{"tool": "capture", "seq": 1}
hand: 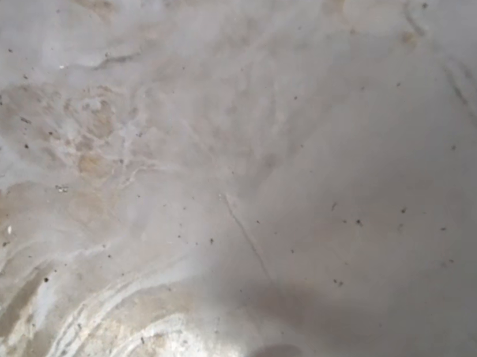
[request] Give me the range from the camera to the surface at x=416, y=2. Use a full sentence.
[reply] Seen from the camera, the surface at x=416, y=2 lies at a depth of 0.112 m.
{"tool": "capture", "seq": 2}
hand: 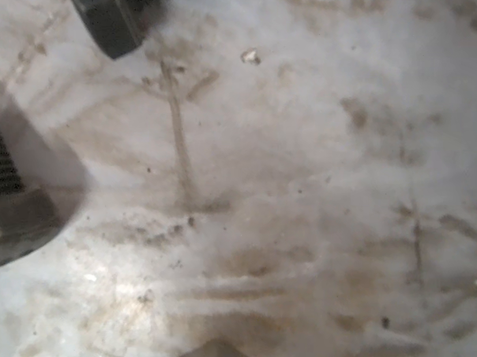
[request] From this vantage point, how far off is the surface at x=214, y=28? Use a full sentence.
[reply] Relative to the camera, the surface at x=214, y=28 sits at a depth of 0.087 m.
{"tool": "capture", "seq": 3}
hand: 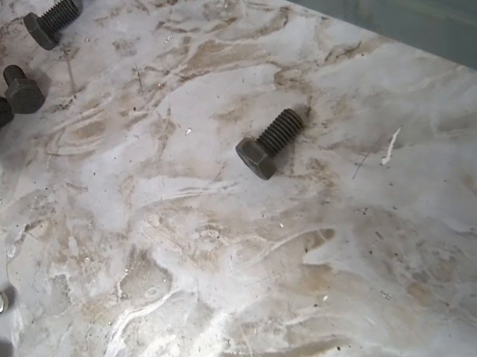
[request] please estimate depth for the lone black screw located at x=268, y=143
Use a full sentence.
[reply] Along the camera's viewing axis, the lone black screw located at x=268, y=143 is 0.199 m out.
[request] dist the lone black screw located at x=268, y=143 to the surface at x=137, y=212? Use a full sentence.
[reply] From the lone black screw located at x=268, y=143 to the surface at x=137, y=212 it is 0.091 m.
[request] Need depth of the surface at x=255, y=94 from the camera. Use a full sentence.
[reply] Along the camera's viewing axis, the surface at x=255, y=94 is 0.221 m out.
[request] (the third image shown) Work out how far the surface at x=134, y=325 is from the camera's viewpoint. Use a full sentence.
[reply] The depth of the surface at x=134, y=325 is 0.223 m.
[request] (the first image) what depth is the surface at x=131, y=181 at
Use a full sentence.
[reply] The surface at x=131, y=181 sits 0.130 m from the camera.
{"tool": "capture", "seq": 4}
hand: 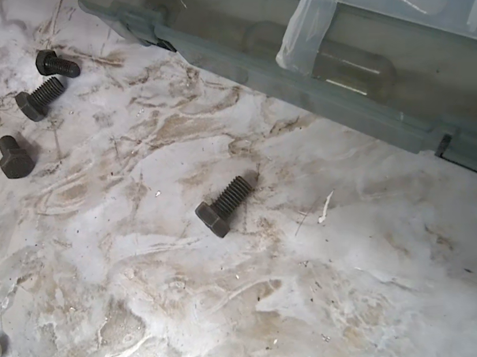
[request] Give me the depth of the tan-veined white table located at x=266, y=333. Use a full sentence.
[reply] The tan-veined white table located at x=266, y=333 has a depth from the camera of 0.220 m.
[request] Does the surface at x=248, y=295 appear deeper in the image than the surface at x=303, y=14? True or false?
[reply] True.
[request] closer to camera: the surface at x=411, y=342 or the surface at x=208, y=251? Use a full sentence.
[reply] Of the surface at x=411, y=342 and the surface at x=208, y=251, the one in front from the camera's view is the surface at x=411, y=342.
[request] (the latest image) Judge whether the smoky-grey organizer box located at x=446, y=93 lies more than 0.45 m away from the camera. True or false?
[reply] False.
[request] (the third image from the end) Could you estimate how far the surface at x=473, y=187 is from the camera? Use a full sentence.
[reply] The depth of the surface at x=473, y=187 is 0.086 m.
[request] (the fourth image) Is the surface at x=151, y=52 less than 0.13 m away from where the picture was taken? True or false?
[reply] False.
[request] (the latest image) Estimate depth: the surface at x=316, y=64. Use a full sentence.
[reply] Relative to the camera, the surface at x=316, y=64 sits at a depth of 0.239 m.
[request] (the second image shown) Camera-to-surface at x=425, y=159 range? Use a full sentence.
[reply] The surface at x=425, y=159 sits 0.087 m from the camera.
